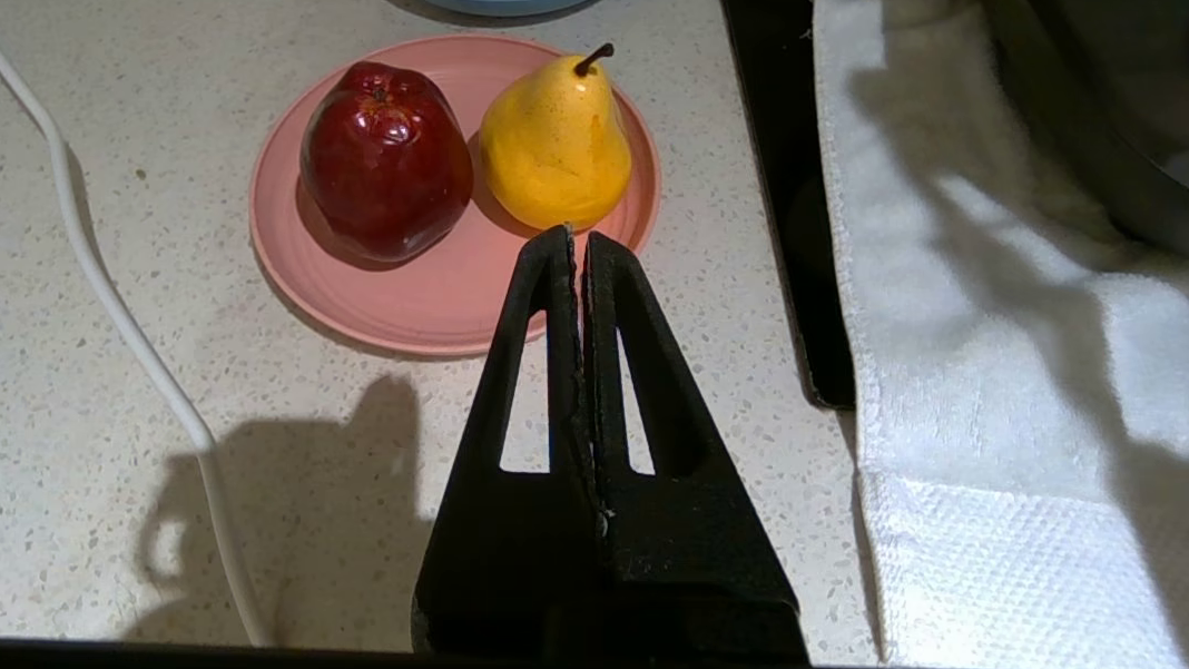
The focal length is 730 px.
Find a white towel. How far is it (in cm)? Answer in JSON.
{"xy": [953, 323], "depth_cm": 32.8}
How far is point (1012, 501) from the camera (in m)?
0.287
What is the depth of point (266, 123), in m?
0.412
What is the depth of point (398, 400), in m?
0.323
